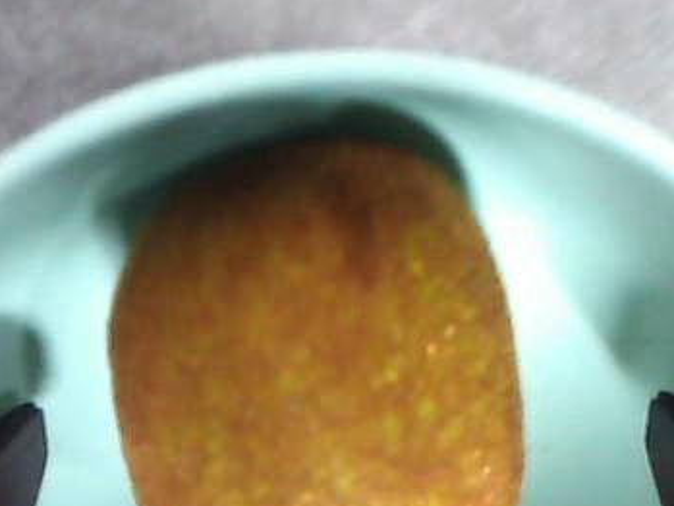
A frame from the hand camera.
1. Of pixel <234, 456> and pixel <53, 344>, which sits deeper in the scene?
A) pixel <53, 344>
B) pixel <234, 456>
A
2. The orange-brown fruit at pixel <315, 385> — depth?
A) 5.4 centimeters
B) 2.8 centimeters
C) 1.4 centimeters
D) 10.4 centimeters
D
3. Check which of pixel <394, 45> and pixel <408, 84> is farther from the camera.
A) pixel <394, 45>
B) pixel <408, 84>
A
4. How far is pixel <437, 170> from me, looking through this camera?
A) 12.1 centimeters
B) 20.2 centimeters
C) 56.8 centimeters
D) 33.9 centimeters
A
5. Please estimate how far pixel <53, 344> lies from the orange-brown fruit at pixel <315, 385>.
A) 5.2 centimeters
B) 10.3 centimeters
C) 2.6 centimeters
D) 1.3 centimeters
A
